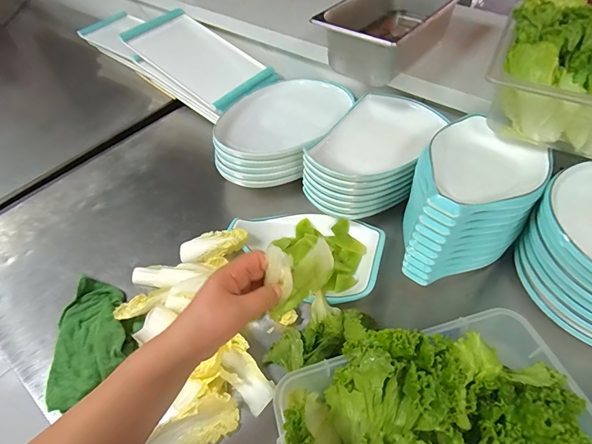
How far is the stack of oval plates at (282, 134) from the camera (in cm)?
77.2
